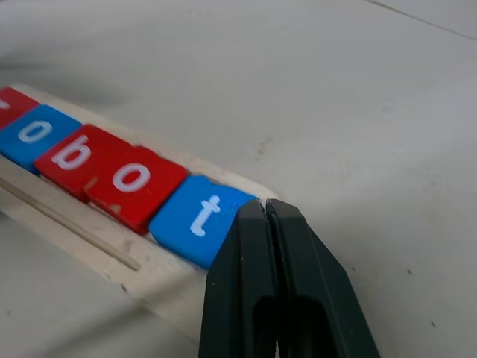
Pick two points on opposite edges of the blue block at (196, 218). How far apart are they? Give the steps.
Actual span ≈ 3.0 cm
Endpoints: (175, 251), (220, 184)
Span in the image = sqrt((220 - 175)^2 + (251 - 184)^2) = 81 px
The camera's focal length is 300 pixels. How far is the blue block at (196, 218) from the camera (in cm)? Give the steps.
Distance from the camera = focal length * actual span / span in the image = 300 * 3.0 / 81 = 11.1 cm
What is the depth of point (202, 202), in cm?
10.9
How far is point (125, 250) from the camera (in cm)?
10.5
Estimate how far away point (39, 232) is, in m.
0.111
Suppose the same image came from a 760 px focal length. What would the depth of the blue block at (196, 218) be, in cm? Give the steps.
Distance from the camera = focal length * actual span / span in the image = 760 * 3.0 / 81 = 28.1 cm
